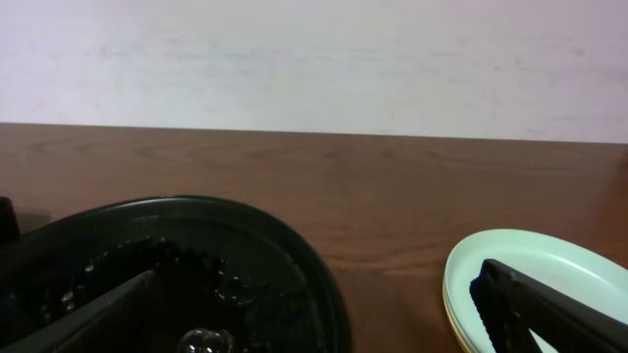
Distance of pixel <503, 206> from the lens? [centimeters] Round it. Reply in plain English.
The depth is 41 centimetres.
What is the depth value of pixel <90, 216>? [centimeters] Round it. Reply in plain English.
About 36 centimetres.
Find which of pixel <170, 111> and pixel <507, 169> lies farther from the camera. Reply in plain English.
Looks like pixel <170, 111>.
